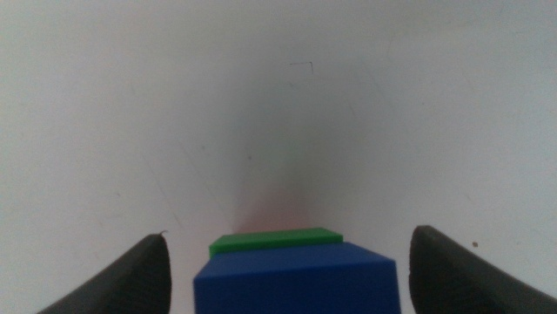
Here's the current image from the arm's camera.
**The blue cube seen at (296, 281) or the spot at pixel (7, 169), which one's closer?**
The blue cube seen at (296, 281) is the nearer one.

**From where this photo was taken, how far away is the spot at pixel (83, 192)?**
Looks like 238 millimeters.

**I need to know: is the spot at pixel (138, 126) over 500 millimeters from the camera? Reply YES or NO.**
NO

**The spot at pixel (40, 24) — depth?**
Estimated at 248 millimeters.

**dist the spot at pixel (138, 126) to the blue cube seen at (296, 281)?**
Looks like 157 millimeters.

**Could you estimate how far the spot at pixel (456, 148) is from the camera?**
Close to 250 millimeters.

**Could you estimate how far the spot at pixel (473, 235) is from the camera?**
About 244 millimeters.

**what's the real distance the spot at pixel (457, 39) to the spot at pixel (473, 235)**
Approximately 126 millimeters.

